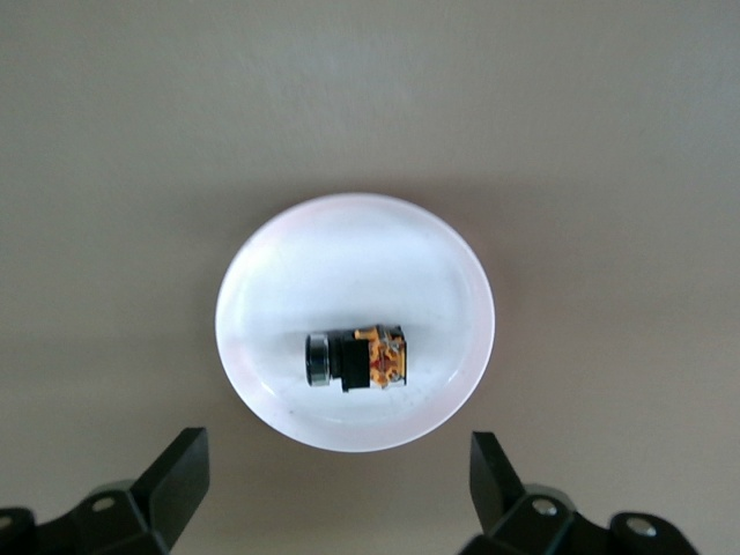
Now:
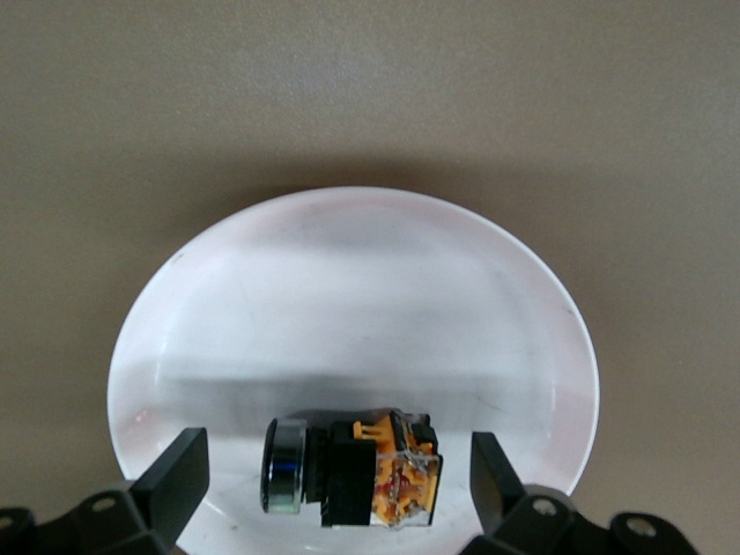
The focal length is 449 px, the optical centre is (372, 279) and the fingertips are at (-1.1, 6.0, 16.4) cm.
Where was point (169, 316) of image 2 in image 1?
[243, 281]
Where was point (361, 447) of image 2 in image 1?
[359, 341]
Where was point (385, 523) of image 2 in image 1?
[379, 385]
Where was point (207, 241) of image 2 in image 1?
[263, 233]
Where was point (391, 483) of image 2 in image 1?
[379, 360]
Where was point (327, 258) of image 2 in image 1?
[331, 238]
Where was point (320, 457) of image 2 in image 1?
[337, 351]
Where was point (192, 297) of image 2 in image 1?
[255, 269]
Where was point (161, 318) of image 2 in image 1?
[239, 282]
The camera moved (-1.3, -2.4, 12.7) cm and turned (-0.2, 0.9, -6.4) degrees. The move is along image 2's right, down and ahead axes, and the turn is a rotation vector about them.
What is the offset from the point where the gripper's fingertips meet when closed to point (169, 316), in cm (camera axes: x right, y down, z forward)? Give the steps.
Match in image 1: (243, 281)
Lens distortion: small
With the camera's turn undone = (243, 281) rotated by (0.2, -0.9, 6.4) degrees = (236, 265)
Parallax in x = 236 - 169 = 67 px
Pixels from centre = 236 - 372 = -136 px
Depth = (focal length × move right - pixels from centre × move ahead) / parallax = (449 × (-1.3) - (-136) × 12.7) / 67 = (-583.7 - (-1727.2)) / 67 = 1143.5 / 67 = 17.1 cm
Right of the camera = (x - centre x) × depth / focal length = (169 - 372) × 17.1 / 449 = -7.7 cm
Down from the camera = (y - centre y) × depth / focal length = (316 - 279) × 17.1 / 449 = 1.4 cm
From the fingertips = (right, down, depth) - fingertips = (-7.7, 1.4, 17.1) - (-1.1, 6.0, 16.4) = (-6.6, -4.6, 0.7) cm
Is that point where the fingertips would close? no
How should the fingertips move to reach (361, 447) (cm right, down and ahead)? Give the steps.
Match in image 1: (359, 341)
Lens distortion: small
With the camera's turn undone = (359, 341) rotated by (0.2, -0.9, 6.4) degrees = (345, 337)
Parallax in y = 337 - 447 = -110 px
Pixels from centre = 337 - 279 = 58 px
Depth = (focal length × move down - pixels from centre × move ahead) / parallax = (449 × (-2.4) - 58 × 12.7) / (-110) = (-1077.6 - 736.6) / (-110) = -1814.2 / (-110) = 16.5 cm
Right of the camera = (x - centre x) × depth / focal length = (361 - 372) × 16.5 / 449 = -0.4 cm
Down from the camera = (y - centre y) × depth / focal length = (447 - 279) × 16.5 / 449 = 6.2 cm
From the fingertips = (right, down, depth) - fingertips = (-0.4, 6.2, 16.5) - (-1.1, 6.0, 16.4) = (0.7, 0.2, 0.1) cm
Is that point where the fingertips would close? yes
